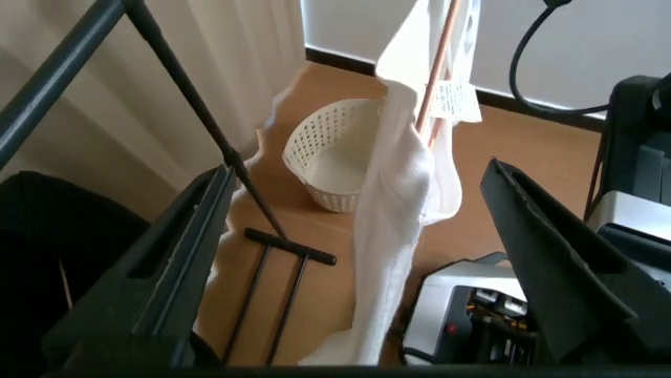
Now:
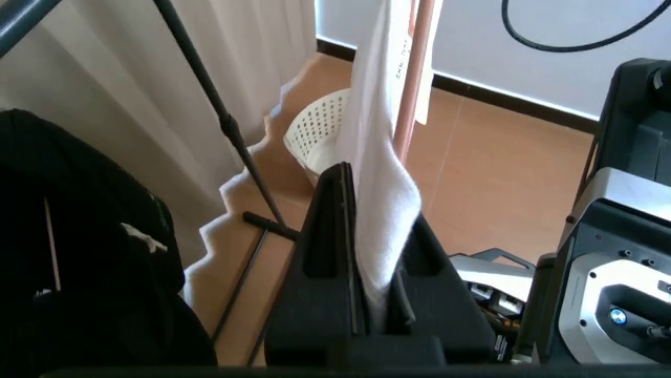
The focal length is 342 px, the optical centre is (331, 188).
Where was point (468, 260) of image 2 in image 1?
[472, 266]
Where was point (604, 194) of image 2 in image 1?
[613, 219]
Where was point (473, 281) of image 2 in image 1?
[478, 287]
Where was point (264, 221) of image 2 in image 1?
[266, 236]
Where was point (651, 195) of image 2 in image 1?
[659, 217]
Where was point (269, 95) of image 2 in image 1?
[263, 109]
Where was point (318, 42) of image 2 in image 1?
[307, 51]
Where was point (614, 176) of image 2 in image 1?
[621, 200]
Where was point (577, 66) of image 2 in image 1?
[566, 65]
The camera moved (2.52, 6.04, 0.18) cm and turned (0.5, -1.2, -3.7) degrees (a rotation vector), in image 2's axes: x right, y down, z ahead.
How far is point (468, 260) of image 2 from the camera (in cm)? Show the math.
Same point in image 1: (472, 266)
Lens distortion: small
With the camera's turn undone = (472, 266) rotated by (-0.5, 1.2, 3.7) degrees = (475, 279)
Disparity in y = 279 − 260 = 19 px
Pixels from centre = 279 − 188 = 91 px
Depth = (focal length × move down − pixels from centre × move ahead) ÷ disparity = (342 × 6.04 − 91 × 0.18) ÷ 19 = (2065.68 − 16.38) ÷ 19 = 2049.3 ÷ 19 = 107.9 cm
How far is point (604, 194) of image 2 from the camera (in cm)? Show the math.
Same point in image 1: (613, 219)
Lens distortion: small
With the camera's turn undone = (613, 219) rotated by (-0.5, 1.2, 3.7) degrees = (623, 241)
Disparity in y = 241 − 194 = 47 px
Pixels from centre = 241 − 188 = 53 px
Depth = (focal length × move down − pixels from centre × move ahead) ÷ disparity = (342 × 6.04 − 53 × 0.18) ÷ 47 = (2065.68 − 9.54) ÷ 47 = 2056.14 ÷ 47 = 43.7 cm
